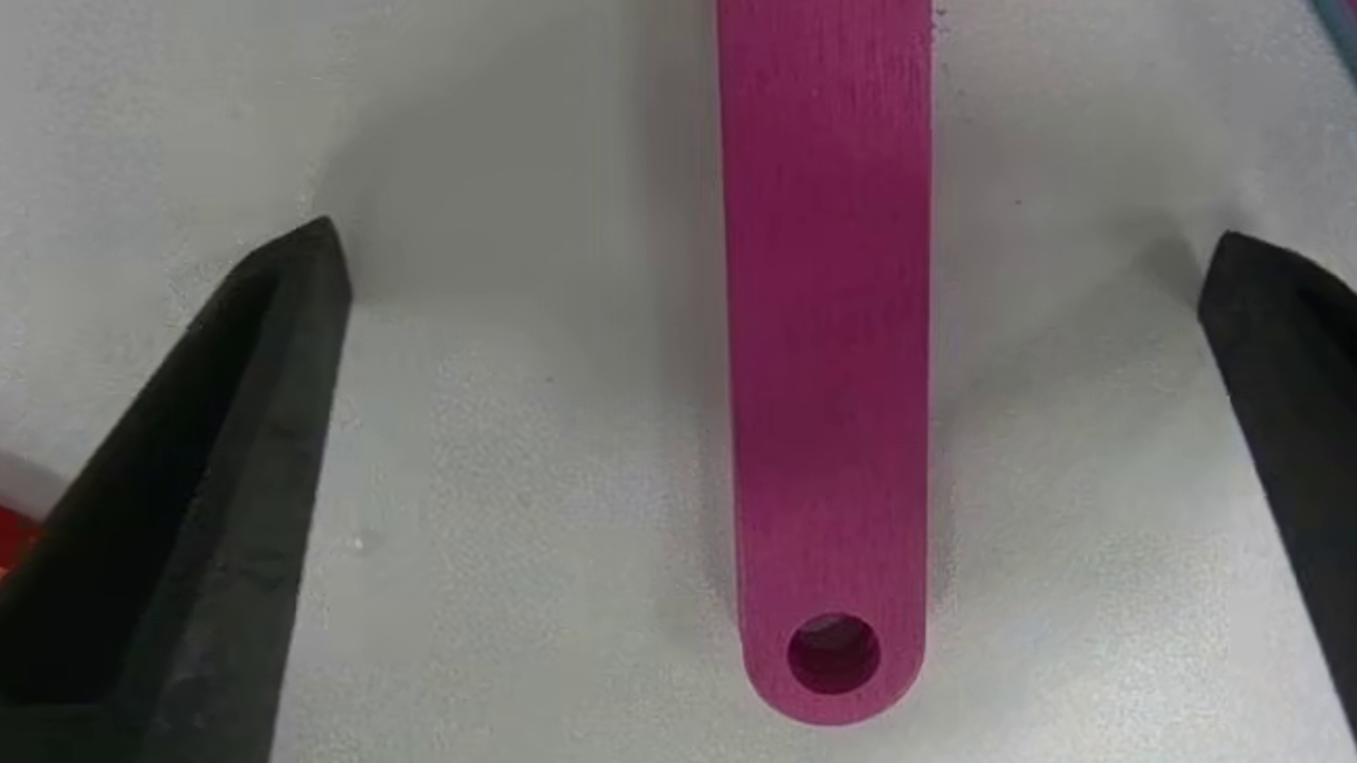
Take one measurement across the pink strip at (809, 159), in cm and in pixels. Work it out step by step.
Physical size ≈ 1.8 cm
Edge pixels: (724, 159), (930, 159)
Apparent size = 930 − 724 = 206 px
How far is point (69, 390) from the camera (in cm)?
13.0
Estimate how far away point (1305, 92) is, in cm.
12.3
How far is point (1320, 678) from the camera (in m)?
0.142
